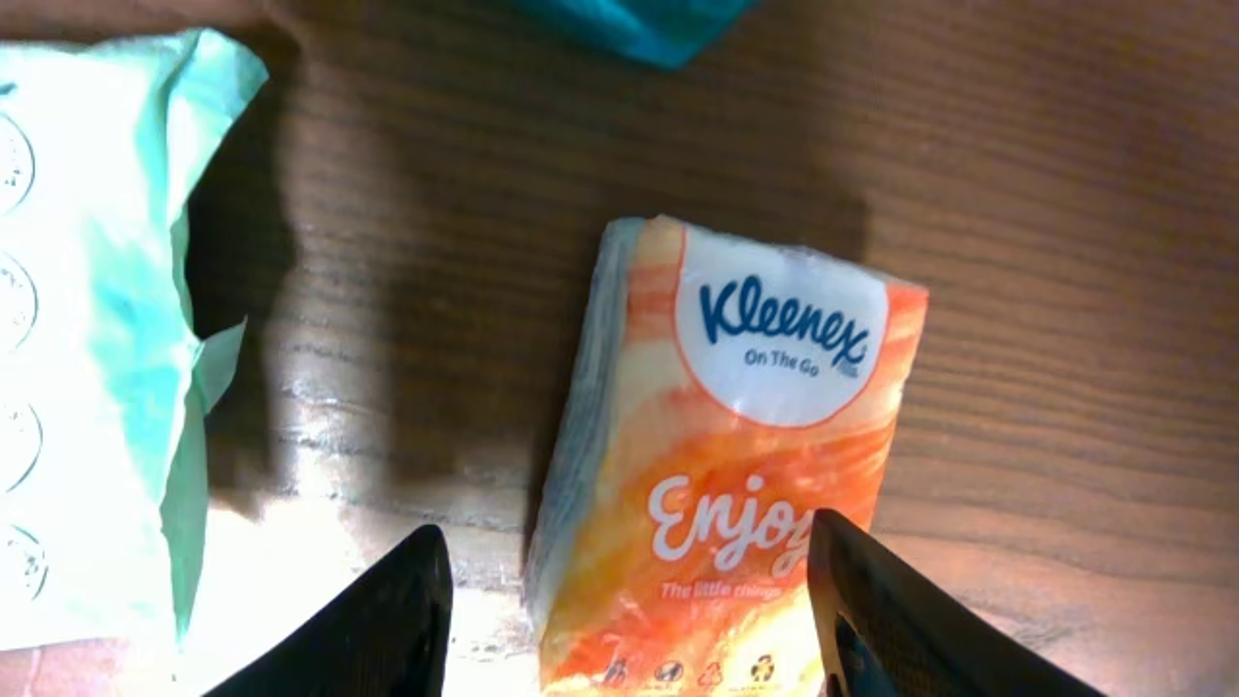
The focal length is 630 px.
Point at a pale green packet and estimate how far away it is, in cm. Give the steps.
Pixel: (97, 332)
Opposite edges: (133, 39), (133, 641)
Size in pixels = 641 − 39 = 602 px
Actual size ≈ 7.7 cm
Depth = focal length × actual size / size in pixels = 630 × 7.7 / 602 = 8.1 cm
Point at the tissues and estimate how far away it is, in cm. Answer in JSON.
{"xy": [746, 483], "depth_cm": 9.1}
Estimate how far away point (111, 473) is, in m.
0.076
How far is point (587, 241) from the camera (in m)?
0.113
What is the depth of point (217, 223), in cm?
9.9
